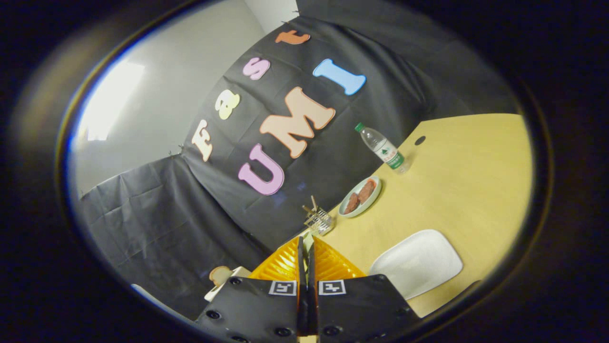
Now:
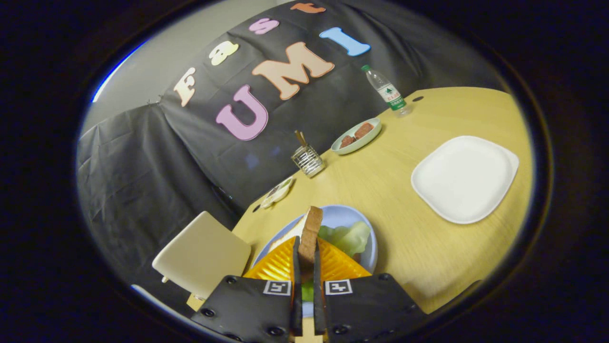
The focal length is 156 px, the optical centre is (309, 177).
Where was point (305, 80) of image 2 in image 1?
[310, 134]
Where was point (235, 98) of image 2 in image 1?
[251, 157]
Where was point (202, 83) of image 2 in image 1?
[217, 139]
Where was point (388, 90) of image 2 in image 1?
[383, 151]
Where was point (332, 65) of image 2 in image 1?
[333, 112]
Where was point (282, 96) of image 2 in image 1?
[292, 154]
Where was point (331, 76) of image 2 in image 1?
[334, 124]
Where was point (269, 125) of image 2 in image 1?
[286, 181]
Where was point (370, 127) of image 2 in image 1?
[373, 187]
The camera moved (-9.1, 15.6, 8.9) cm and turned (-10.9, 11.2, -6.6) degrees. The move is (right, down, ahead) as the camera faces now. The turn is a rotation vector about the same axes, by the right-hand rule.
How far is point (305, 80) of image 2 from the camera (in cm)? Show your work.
Match in image 1: (310, 134)
Lens distortion: too large to triangulate
Depth by eye ≈ 68.1 cm
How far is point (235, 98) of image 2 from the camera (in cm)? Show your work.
Match in image 1: (251, 157)
Lens distortion: too large to triangulate
Depth by eye ≈ 74.5 cm
